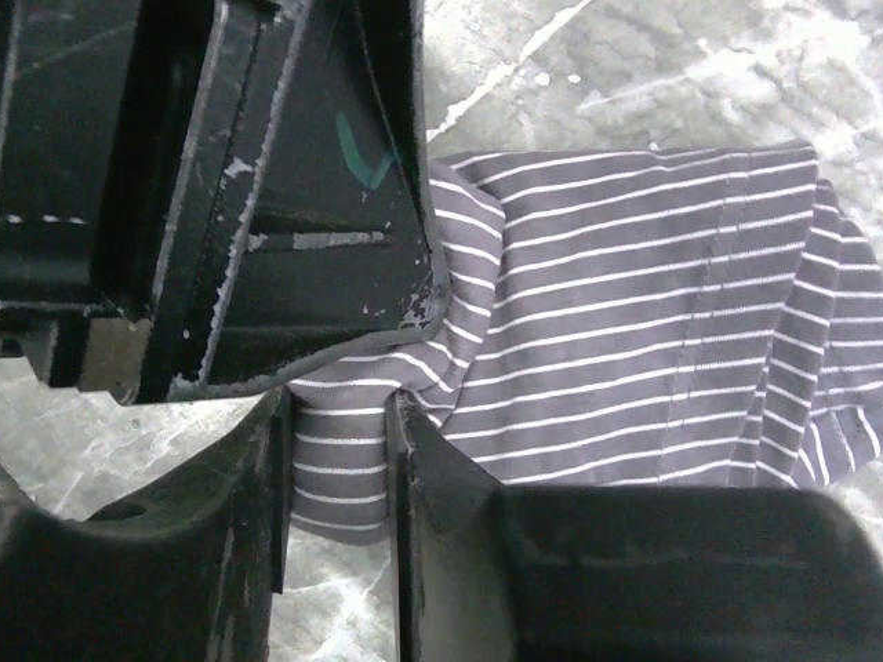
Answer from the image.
Operator: What's the range from the camera to the striped cloth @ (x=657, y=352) (millimeters)? No need to be exact. Tell me briefly.
Robot: Approximately 155 millimeters.
Operator: Is it a move to the right to line the TCP up with the striped cloth? Return a boolean.
Robot: true
